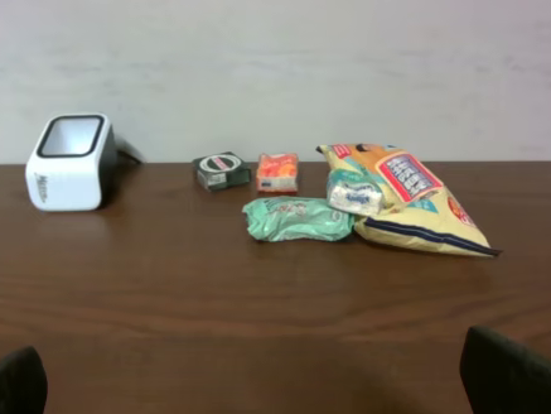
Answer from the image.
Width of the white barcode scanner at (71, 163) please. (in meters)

0.101 meters

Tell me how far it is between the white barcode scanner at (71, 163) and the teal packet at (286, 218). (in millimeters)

256 millimeters

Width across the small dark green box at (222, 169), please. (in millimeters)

68 millimeters

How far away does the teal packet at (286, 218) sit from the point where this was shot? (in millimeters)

414 millimeters

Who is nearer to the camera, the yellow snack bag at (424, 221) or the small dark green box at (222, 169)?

The yellow snack bag

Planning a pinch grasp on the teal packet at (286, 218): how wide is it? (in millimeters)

42 millimeters

